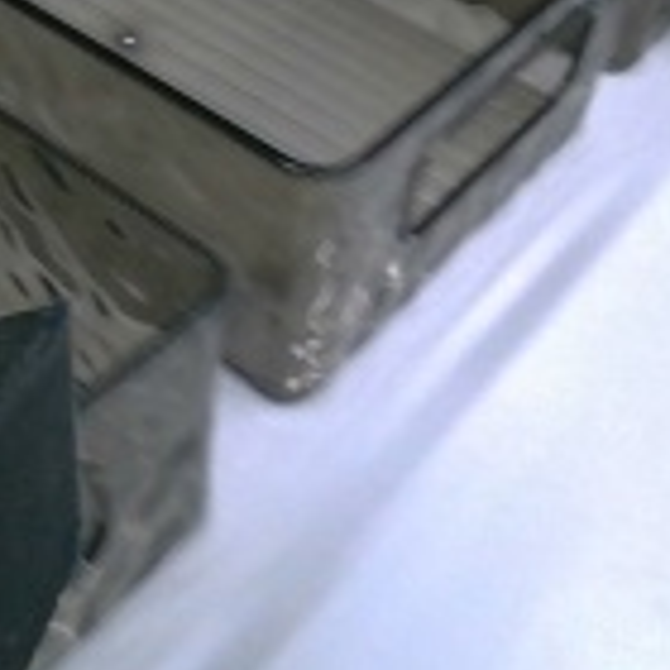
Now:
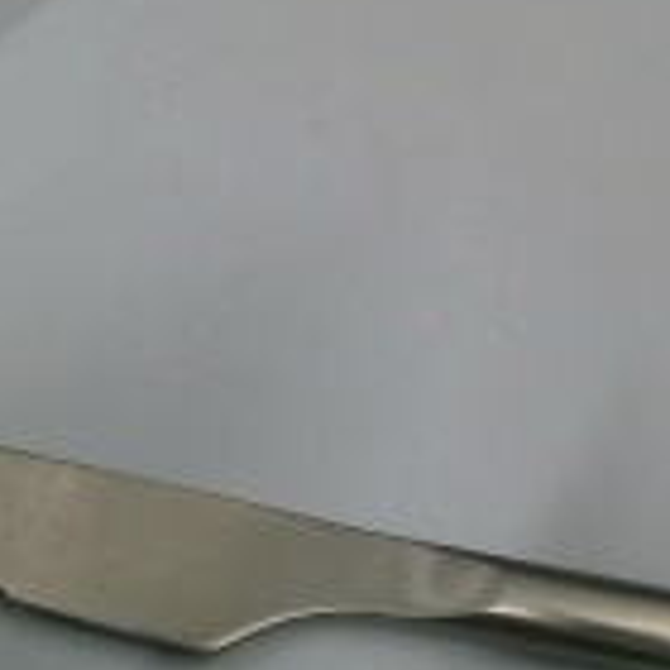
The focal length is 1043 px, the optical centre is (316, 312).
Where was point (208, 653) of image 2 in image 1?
out of view
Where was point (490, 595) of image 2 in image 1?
out of view
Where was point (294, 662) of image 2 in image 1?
out of view
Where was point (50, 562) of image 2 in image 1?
out of view
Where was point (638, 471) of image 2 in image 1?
out of view
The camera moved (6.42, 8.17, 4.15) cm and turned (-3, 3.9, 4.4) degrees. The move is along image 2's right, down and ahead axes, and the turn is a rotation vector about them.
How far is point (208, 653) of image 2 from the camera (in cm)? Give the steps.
Match in image 1: out of view, so can't triangulate
Depth ≈ 13.1 cm
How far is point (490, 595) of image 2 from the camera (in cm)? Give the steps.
Match in image 1: out of view, so can't triangulate
Depth ≈ 13.8 cm
